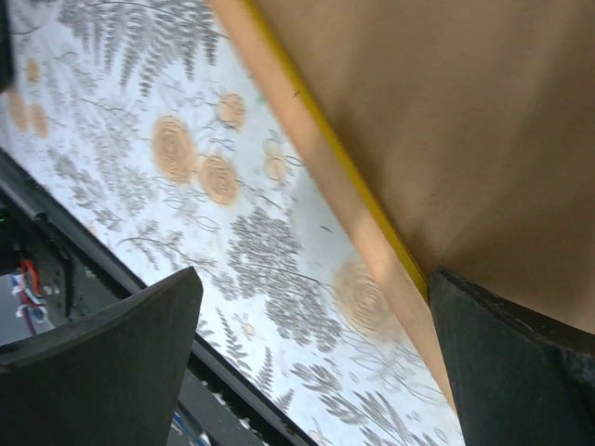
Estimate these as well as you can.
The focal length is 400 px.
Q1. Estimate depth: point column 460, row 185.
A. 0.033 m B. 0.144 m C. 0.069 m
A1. B

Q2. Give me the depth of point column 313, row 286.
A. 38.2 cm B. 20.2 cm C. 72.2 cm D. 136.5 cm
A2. B

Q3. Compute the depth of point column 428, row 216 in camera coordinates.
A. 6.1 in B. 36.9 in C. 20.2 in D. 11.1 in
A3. A

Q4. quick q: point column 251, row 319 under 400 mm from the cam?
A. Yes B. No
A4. A

